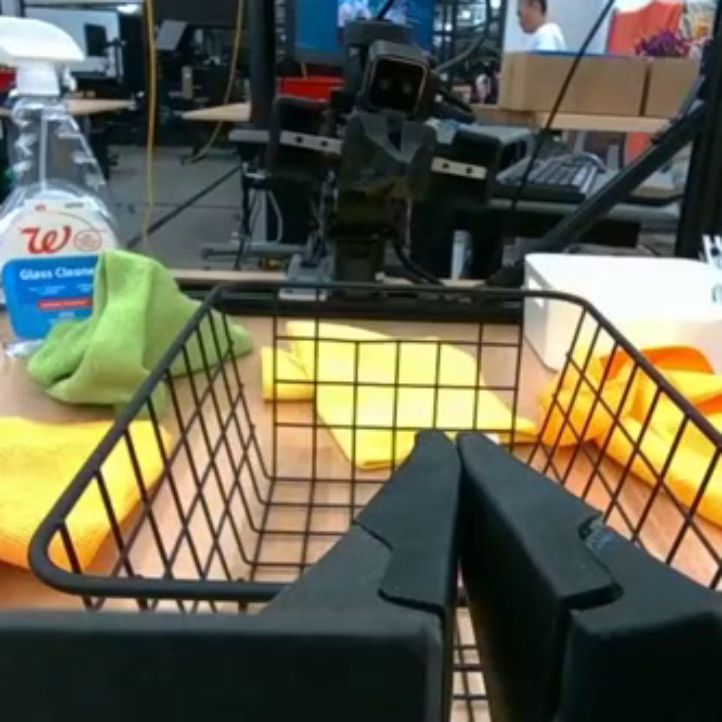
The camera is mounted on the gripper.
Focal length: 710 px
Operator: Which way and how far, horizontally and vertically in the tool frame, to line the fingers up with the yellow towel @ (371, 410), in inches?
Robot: left 1.0, then down 6.6
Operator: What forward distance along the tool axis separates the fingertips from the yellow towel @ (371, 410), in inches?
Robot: 15.6
